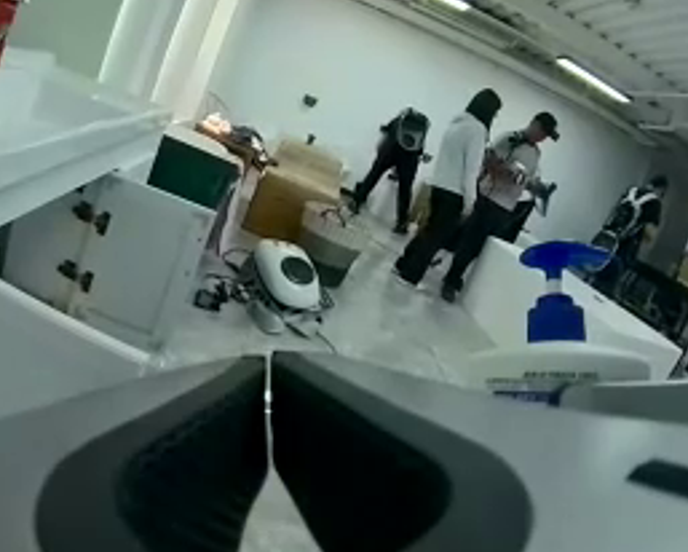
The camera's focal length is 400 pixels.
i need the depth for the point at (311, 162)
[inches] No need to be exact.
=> 116in
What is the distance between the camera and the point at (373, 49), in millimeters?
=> 3820mm
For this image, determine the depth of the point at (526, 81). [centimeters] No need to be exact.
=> 411cm
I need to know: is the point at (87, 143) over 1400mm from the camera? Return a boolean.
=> false
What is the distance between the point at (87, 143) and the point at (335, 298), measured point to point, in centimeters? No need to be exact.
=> 191cm
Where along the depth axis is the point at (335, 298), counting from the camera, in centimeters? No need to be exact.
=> 241cm
